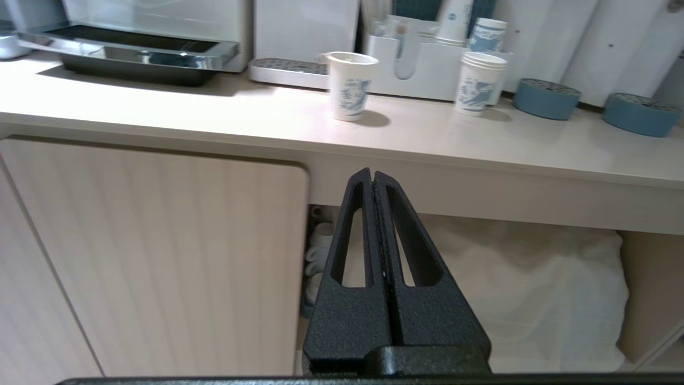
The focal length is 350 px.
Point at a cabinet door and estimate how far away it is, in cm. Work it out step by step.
Location: (160, 252)
Opposite edges: (49, 256), (299, 276)
Span in pixels = √((299 - 49)² + (276 - 256)²) = 251 px
Real span ≈ 40.3 cm
Distance = focal length · real span / span in pixels = 350 · 40.3 / 251 = 56.2 cm
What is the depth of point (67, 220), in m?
0.520
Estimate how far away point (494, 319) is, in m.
0.808
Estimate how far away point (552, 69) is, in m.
0.765
